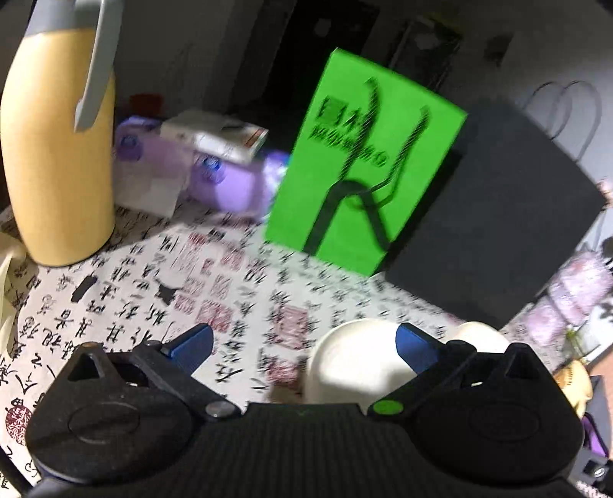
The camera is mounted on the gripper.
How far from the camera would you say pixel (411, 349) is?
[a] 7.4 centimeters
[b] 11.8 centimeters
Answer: b
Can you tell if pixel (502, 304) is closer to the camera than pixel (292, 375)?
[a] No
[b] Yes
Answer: a
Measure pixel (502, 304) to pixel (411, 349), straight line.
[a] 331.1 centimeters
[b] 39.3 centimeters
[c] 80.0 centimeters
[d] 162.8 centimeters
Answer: b
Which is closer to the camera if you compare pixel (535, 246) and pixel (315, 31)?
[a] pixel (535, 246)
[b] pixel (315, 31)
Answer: a
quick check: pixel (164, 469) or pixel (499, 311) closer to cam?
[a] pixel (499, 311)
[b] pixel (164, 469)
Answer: b
